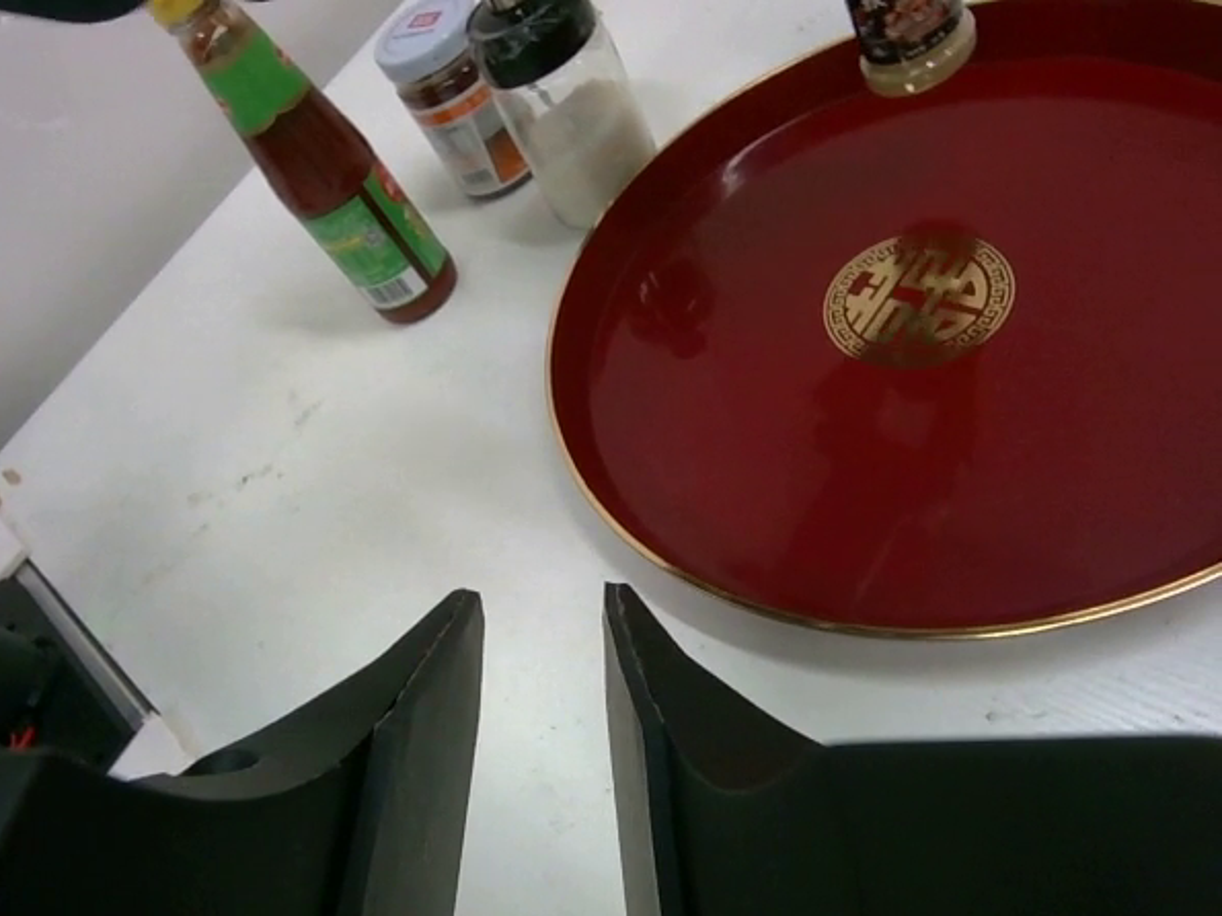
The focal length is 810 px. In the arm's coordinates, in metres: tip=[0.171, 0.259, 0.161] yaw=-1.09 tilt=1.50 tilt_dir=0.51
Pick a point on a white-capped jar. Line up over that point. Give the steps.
White-capped jar: at (422, 52)
Going straight down, the gripper lands at: (744, 797)
Error right in the image ~ -0.091 m
Error up in the image ~ 0.356 m
Image right, in the arm's axes = (cos(yaw), sin(yaw)) = (cos(-1.09), sin(-1.09)) = (0.462, -0.887)
Image up, in the arm's axes = (-sin(yaw), cos(yaw)) = (0.887, 0.462)
Move = error right * image right + error up * image up = -0.091 * (0.462, -0.887) + 0.356 * (0.887, 0.462) = (0.274, 0.245) m
New position = tip + move = (0.171, 0.259) + (0.274, 0.245) = (0.445, 0.504) m
Length of the move = sqrt(0.274**2 + 0.245**2) = 0.368 m
Lined up already (within 0.02 m)? 0.368 >= 0.02, so no
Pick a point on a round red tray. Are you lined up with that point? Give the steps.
Round red tray: at (886, 350)
Going straight down, the gripper lands at: (744, 797)
Error right in the image ~ 0.080 m
Error up in the image ~ 0.157 m
Image right, in the arm's axes = (cos(yaw), sin(yaw)) = (cos(-1.09), sin(-1.09)) = (0.462, -0.887)
Image up, in the arm's axes = (-sin(yaw), cos(yaw)) = (0.887, 0.462)
Move = error right * image right + error up * image up = 0.080 * (0.462, -0.887) + 0.157 * (0.887, 0.462) = (0.176, 0.002) m
New position = tip + move = (0.171, 0.259) + (0.176, 0.002) = (0.347, 0.261) m
Length of the move = sqrt(0.176**2 + 0.002**2) = 0.176 m
Lined up (within 0.02 m)? 0.176 >= 0.02, so no
